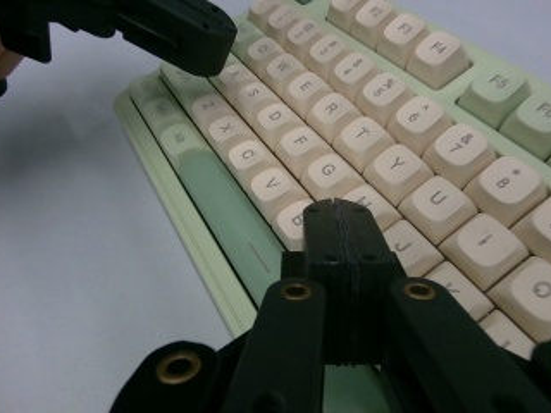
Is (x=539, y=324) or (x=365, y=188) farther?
(x=365, y=188)

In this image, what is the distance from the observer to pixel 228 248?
0.13 meters

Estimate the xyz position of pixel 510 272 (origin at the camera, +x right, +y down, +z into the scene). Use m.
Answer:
(0.065, 0.018, 0.099)

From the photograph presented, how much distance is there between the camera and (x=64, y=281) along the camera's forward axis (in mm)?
175

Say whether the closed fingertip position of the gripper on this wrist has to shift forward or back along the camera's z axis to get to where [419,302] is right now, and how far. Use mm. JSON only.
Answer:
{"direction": "back", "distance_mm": 50}

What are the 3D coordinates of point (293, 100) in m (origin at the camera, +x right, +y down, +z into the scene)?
(0.008, -0.045, 0.159)

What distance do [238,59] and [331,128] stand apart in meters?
0.08

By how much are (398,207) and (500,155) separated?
1.47 inches

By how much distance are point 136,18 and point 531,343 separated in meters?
0.16

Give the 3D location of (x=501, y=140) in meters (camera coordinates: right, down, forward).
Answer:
(0.077, -0.023, 0.121)

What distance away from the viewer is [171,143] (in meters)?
0.17

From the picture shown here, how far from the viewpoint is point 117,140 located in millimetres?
220

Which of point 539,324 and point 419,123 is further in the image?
point 419,123

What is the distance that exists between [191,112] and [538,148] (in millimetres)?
138

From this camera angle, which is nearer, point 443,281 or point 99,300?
point 443,281

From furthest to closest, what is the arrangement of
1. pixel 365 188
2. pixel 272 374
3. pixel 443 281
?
pixel 365 188, pixel 443 281, pixel 272 374

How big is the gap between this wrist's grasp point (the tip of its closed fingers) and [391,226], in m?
0.02

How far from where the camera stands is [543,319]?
90mm

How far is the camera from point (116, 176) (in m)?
0.20

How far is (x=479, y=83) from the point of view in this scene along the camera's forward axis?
0.13m

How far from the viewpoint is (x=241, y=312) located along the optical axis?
0.12 meters

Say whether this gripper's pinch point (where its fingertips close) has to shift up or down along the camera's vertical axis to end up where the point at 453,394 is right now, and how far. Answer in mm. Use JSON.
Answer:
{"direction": "down", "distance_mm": 16}

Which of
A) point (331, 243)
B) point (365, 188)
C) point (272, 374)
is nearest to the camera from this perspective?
point (272, 374)

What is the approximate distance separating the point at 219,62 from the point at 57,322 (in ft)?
0.42

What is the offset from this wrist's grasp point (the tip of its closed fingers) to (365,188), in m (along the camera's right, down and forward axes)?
(0.014, -0.013, 0.013)

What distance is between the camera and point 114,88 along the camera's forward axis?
0.821 feet

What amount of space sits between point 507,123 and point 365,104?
5.0 cm
